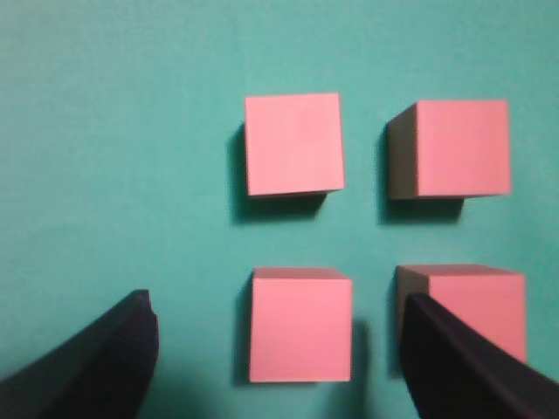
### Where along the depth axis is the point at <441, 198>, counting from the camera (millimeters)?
Roughly 154 mm

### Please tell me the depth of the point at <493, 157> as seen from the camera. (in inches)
Roughly 5.4 in

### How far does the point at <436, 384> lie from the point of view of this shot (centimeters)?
Roughly 9.6 cm

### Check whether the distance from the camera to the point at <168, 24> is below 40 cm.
Yes

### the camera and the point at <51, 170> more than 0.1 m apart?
Yes

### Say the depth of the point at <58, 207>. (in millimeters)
Roughly 156 mm

